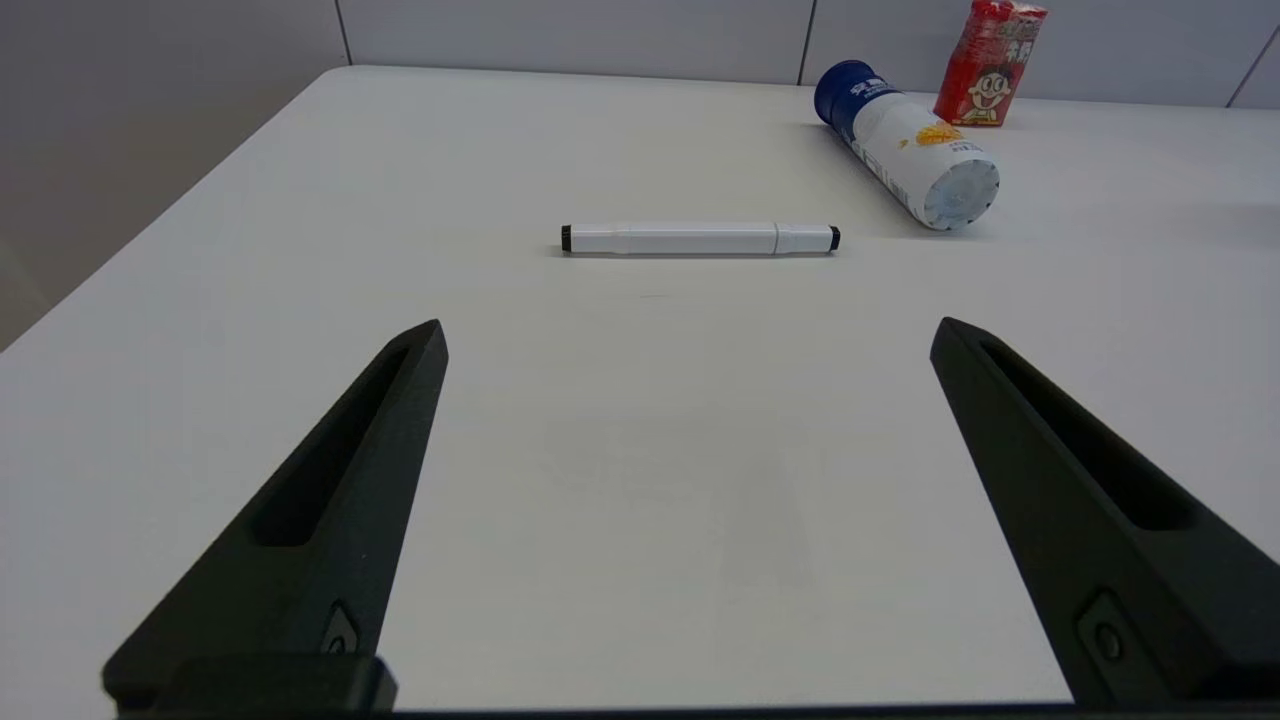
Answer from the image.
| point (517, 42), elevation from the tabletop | 25 millimetres |
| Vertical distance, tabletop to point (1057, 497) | 113 millimetres |
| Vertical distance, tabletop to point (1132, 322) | 0 millimetres |
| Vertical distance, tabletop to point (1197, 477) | 0 millimetres |
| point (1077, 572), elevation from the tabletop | 109 millimetres |
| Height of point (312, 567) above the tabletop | 116 millimetres |
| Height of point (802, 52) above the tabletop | 28 millimetres |
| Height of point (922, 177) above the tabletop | 31 millimetres |
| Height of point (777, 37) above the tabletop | 39 millimetres |
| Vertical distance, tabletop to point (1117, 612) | 112 millimetres |
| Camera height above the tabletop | 179 millimetres |
